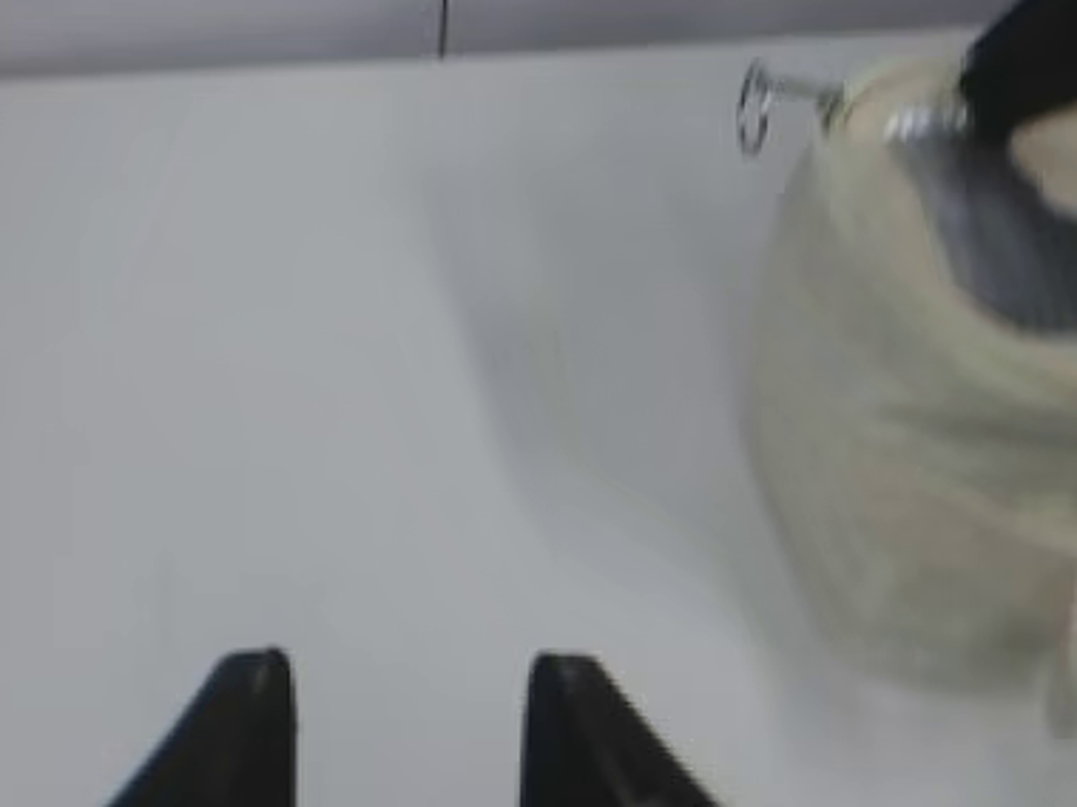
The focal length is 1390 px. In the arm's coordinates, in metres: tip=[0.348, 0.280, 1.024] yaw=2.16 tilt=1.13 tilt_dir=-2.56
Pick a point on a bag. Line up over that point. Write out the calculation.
Bag: at (944, 478)
Going straight down, the gripper lands: below the image
Offset right in the image ≈ 0.156 m
Offset up in the image ≈ 0.188 m
Image right, in the arm's axes = (cos(yaw), sin(yaw)) = (cos(2.16), sin(2.16)) = (-0.556, 0.831)
Image up, in the arm's axes = (-sin(yaw), cos(yaw)) = (-0.831, -0.556)
Move = offset right × image right + offset up × image up = 0.156 × (-0.556, 0.831) + 0.188 × (-0.831, -0.556) = (-0.243, 0.025) m
New position = tip + move = (0.348, 0.280) + (-0.243, 0.025) = (0.105, 0.305) m
Distance to move = √((-0.243)² + 0.025²) = 0.244 m
Already lined up (within 0.02 m)? 0.244 ≥ 0.02, so no
